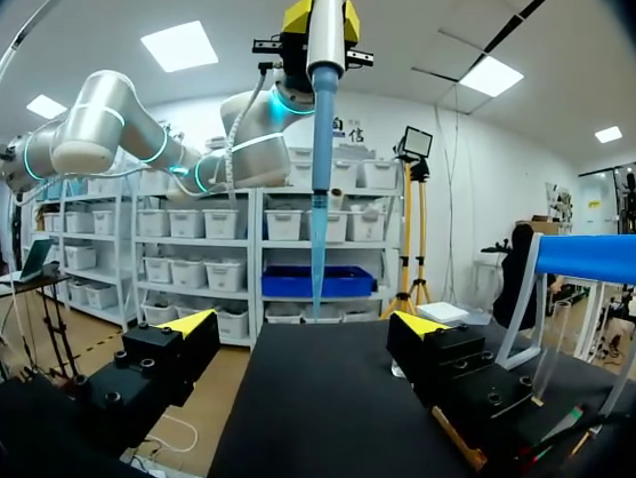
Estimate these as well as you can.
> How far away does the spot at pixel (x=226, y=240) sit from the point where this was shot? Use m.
1.789
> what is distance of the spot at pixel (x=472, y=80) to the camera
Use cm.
174.8
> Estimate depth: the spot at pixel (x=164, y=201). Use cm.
220.6
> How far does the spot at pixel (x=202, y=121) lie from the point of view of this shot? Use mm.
2258
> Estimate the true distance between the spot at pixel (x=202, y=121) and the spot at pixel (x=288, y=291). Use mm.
2066
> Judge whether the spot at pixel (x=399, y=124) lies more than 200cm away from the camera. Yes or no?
Yes
